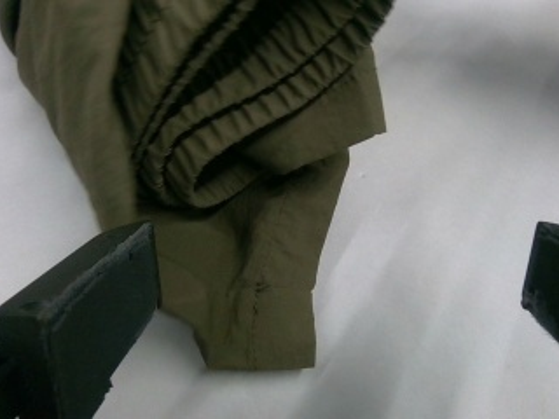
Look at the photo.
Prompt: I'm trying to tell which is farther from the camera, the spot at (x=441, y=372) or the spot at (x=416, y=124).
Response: The spot at (x=416, y=124).

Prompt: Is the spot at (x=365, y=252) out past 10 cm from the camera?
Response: Yes.

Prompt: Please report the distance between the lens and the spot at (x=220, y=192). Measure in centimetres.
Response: About 14.6 cm.

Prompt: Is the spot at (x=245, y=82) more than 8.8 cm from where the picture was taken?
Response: Yes.

